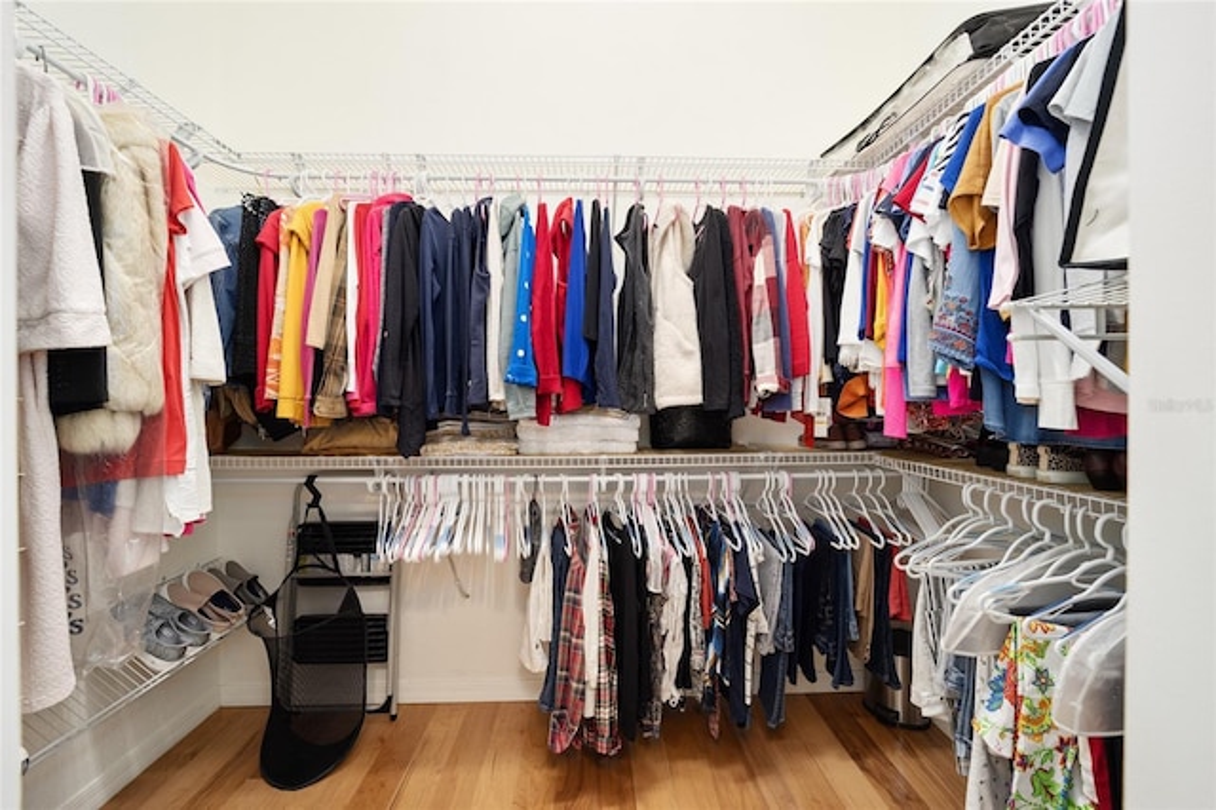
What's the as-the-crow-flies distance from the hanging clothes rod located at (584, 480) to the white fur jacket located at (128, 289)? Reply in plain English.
I'd say 4.1 ft.
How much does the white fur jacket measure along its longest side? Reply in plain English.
Looks like 2.3 ft.
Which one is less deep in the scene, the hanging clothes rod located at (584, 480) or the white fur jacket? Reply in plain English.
The white fur jacket, by the look of it.
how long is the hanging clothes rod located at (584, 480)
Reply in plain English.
Probably 7.6 ft.
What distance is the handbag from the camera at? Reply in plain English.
That's 6.4 ft.
